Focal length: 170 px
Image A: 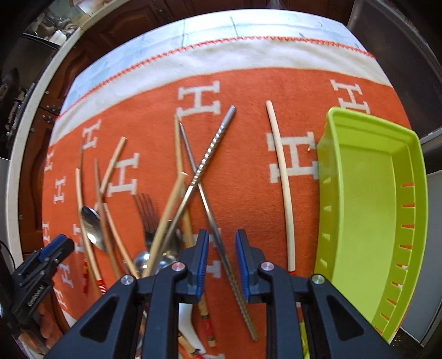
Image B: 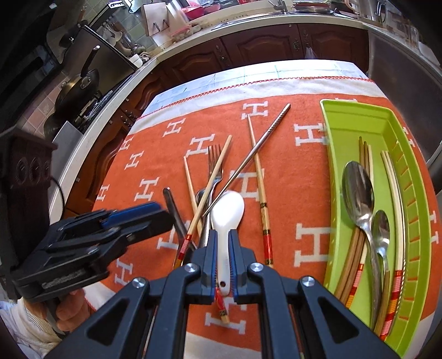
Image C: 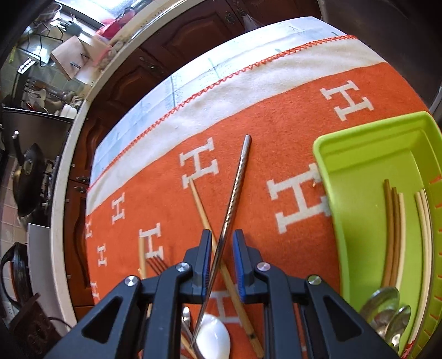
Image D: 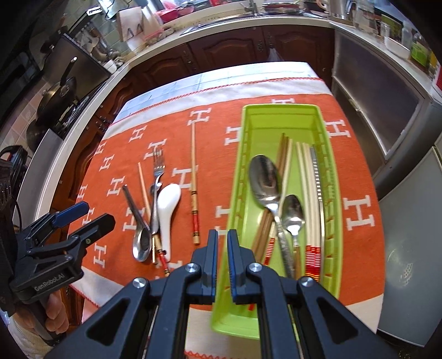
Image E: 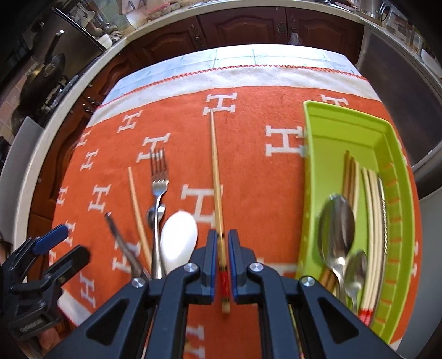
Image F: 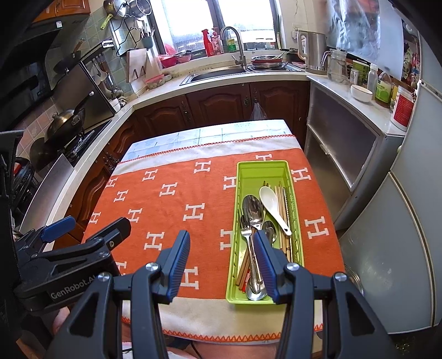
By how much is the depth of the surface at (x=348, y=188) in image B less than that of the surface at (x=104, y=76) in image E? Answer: 0.305 m
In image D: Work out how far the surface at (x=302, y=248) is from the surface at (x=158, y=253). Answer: 0.192 m
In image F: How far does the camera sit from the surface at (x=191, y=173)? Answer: 0.466 m
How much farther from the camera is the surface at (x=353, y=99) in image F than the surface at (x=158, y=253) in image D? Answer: 0.242 m
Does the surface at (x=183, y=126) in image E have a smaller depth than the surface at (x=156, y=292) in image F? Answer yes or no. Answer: no
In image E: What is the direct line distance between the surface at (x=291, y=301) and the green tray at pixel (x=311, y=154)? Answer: 0.103 m
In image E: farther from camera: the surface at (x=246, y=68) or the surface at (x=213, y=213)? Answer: the surface at (x=246, y=68)
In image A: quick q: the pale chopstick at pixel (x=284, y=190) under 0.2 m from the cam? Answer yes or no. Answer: yes
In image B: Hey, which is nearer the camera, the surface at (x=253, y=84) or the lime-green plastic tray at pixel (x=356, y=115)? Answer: the lime-green plastic tray at pixel (x=356, y=115)
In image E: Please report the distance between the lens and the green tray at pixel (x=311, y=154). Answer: 0.116 m
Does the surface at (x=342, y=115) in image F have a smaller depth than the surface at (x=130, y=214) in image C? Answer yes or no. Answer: no
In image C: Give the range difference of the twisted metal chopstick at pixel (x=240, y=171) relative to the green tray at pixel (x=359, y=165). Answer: 0.049 m
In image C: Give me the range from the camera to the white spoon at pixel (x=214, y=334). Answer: 0.115 m
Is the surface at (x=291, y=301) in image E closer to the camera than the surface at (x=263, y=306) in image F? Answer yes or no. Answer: yes
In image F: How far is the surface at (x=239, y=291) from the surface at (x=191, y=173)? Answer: 0.328 m
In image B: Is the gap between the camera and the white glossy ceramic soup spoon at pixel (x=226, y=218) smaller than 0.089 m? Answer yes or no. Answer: no
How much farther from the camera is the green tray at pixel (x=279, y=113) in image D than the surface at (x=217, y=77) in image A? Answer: 0.080 m
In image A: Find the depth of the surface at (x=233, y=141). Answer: 0.144 m
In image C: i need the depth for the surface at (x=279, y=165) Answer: 0.136 m
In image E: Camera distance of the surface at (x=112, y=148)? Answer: 0.247 m
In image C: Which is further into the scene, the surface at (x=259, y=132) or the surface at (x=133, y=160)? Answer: the surface at (x=133, y=160)
